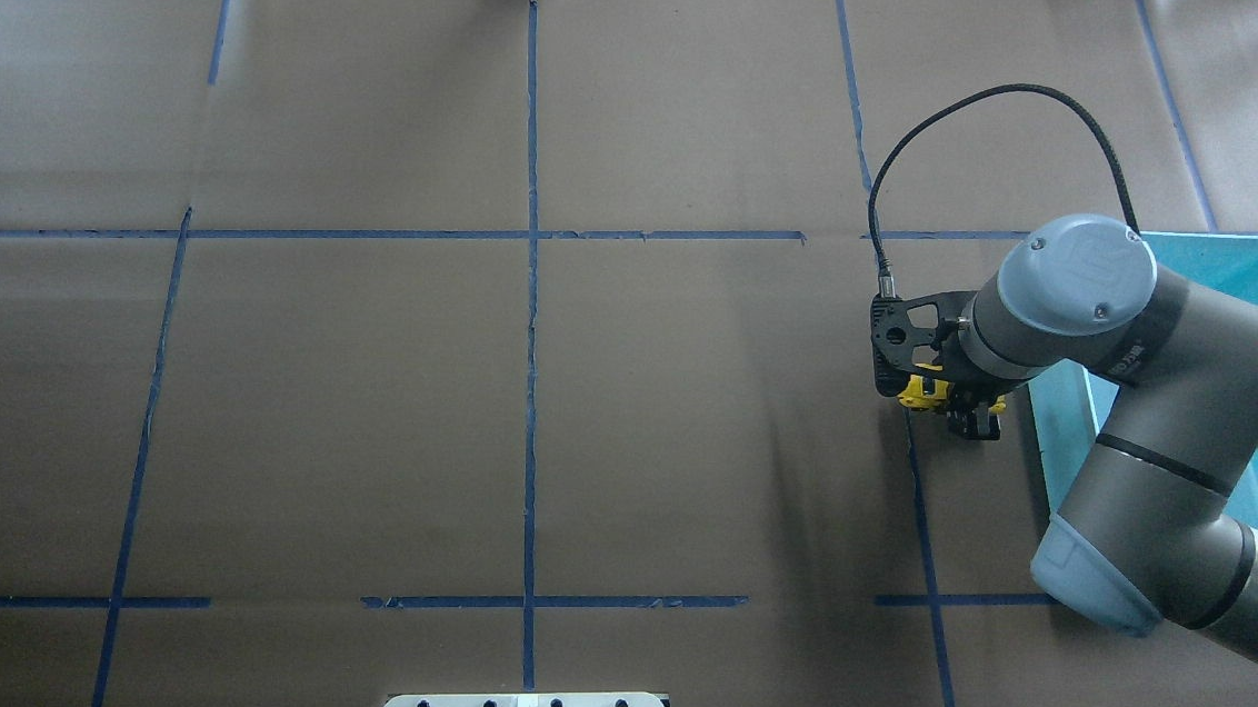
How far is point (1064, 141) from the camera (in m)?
0.945
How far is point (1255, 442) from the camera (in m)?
0.464
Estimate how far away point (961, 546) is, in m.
0.780
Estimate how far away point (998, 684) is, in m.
0.734
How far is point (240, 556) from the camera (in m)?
0.767
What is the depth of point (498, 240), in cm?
89.2
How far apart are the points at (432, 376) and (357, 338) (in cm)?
9.5
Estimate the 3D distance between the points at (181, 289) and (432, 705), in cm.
51.6
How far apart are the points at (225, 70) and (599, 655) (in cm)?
81.6
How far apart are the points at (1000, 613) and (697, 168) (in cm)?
56.5
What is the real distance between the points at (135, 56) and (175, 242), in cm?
27.8
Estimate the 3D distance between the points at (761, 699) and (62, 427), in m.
0.757
